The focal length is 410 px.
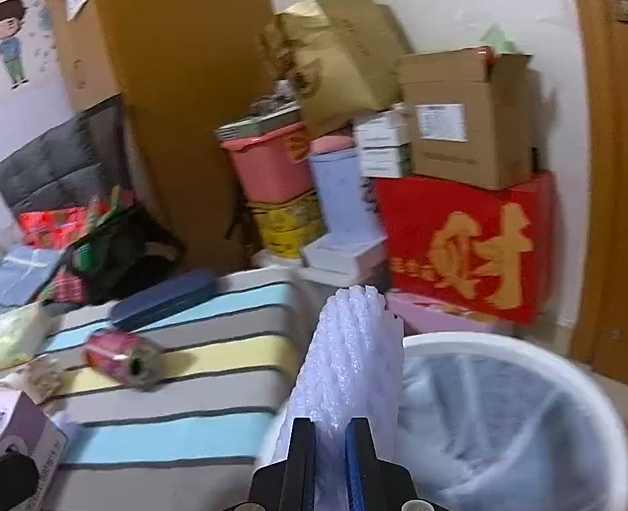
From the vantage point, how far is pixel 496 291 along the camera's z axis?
823mm

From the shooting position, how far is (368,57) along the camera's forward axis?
791 mm

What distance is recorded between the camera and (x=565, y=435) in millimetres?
235

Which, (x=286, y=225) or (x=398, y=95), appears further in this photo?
(x=286, y=225)

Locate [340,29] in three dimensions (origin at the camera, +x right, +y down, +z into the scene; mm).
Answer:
(51, -471, 766)

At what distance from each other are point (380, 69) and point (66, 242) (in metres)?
0.825

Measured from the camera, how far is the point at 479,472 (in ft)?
1.056

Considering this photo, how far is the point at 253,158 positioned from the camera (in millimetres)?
1068

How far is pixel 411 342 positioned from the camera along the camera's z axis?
0.314 m

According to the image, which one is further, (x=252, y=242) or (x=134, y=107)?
(x=252, y=242)

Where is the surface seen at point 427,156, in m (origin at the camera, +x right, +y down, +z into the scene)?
(0.229, -0.209, 0.817)

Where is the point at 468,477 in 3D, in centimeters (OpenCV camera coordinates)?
(14.7, 20.3, 32.9)

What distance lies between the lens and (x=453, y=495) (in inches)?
12.65

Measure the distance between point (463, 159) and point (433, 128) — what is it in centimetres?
9.0

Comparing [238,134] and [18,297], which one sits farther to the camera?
[238,134]

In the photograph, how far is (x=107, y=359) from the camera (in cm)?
33.3

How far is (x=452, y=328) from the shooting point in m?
0.910

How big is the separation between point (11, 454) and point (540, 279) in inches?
34.99

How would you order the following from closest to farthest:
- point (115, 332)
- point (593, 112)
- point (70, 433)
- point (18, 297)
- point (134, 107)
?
1. point (70, 433)
2. point (115, 332)
3. point (593, 112)
4. point (18, 297)
5. point (134, 107)

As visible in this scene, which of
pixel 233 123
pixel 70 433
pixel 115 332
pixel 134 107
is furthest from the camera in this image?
pixel 233 123

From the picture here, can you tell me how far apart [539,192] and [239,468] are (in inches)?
28.13

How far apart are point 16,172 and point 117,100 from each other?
1.086 ft

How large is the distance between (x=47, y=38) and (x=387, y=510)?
1.997 metres
